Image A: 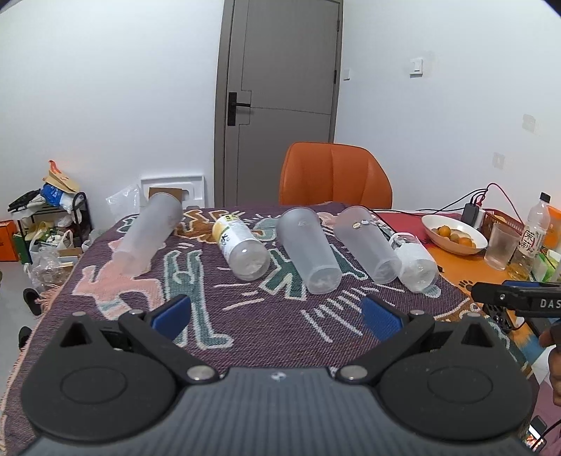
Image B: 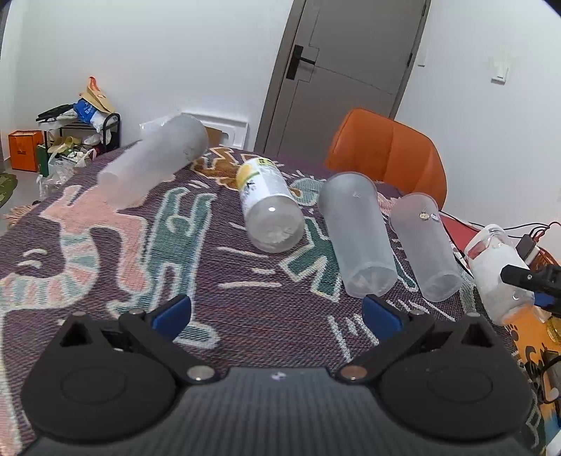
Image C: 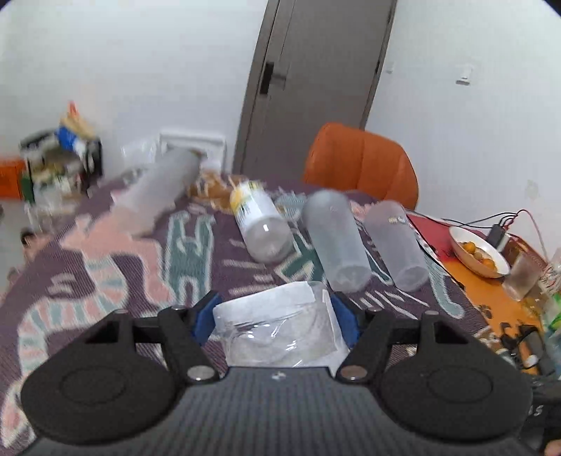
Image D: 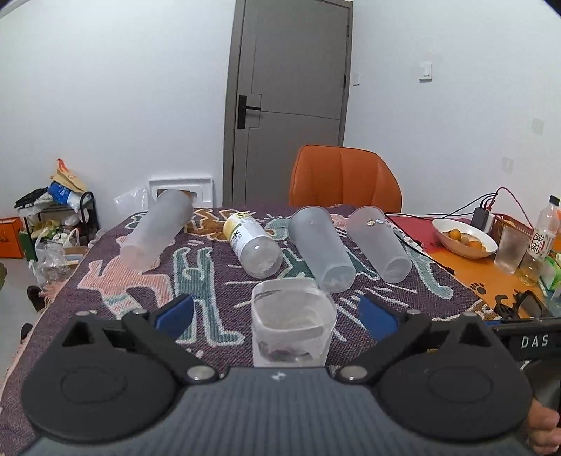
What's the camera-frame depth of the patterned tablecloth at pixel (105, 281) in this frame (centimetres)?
31.5cm
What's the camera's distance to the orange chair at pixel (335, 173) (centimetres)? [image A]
94.7cm
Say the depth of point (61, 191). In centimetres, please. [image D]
123.6cm
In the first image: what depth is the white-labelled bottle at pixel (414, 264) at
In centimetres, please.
36.0cm
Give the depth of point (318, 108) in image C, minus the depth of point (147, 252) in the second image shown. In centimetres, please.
131.8cm
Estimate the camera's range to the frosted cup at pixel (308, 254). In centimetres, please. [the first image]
37.3cm
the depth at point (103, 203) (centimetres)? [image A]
152.7cm
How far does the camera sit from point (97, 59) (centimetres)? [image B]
111.2cm
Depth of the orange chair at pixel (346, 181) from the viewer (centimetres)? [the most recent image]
94.2cm
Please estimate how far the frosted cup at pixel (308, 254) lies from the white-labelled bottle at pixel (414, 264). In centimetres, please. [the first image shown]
16.8cm
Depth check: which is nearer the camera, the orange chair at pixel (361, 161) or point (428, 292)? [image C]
point (428, 292)
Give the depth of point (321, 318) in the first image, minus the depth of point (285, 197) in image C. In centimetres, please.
-19.9cm
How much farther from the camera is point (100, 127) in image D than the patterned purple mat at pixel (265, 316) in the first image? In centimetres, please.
101.3cm
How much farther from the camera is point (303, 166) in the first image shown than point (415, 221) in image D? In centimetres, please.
19.0cm
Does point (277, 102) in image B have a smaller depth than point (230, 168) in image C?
yes
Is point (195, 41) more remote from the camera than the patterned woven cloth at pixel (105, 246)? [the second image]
yes
